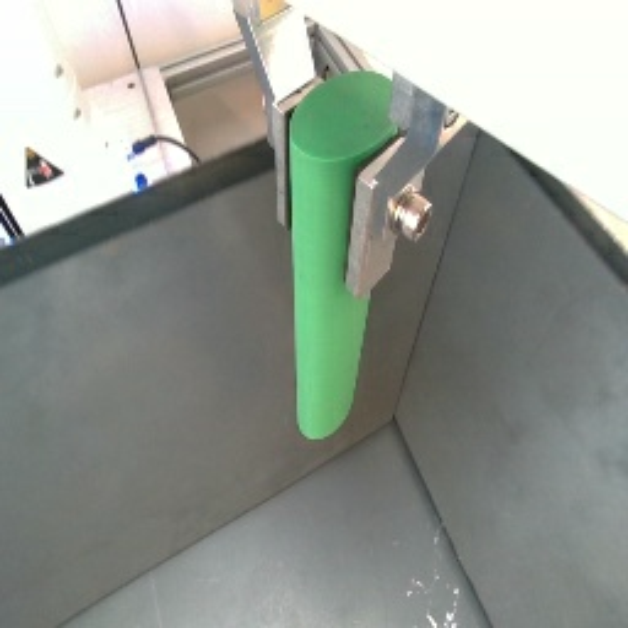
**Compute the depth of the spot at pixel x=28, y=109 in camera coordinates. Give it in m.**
0.348 m

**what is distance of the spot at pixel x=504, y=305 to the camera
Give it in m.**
0.327 m

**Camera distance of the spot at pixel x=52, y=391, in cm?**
28.6 cm

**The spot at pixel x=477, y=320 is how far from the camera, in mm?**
341 mm

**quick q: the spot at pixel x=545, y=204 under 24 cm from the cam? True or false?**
false

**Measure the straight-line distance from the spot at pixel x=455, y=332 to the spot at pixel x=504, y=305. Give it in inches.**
1.8 in

